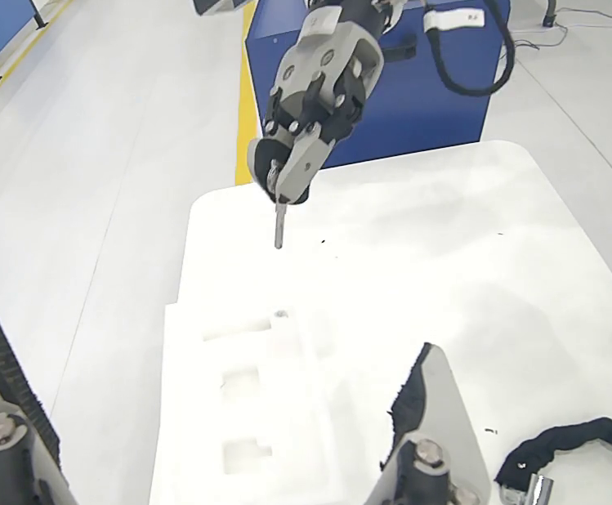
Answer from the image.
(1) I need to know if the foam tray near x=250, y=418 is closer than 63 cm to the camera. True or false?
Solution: True
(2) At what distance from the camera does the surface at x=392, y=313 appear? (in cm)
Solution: I'd say 56.1 cm.
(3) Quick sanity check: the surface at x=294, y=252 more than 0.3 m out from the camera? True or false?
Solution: True
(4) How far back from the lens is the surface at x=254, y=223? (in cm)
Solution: That's 72.5 cm.
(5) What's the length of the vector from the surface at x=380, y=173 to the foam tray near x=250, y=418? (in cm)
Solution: Looks like 51.6 cm.
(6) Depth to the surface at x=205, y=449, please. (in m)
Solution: It's about 0.403 m away.
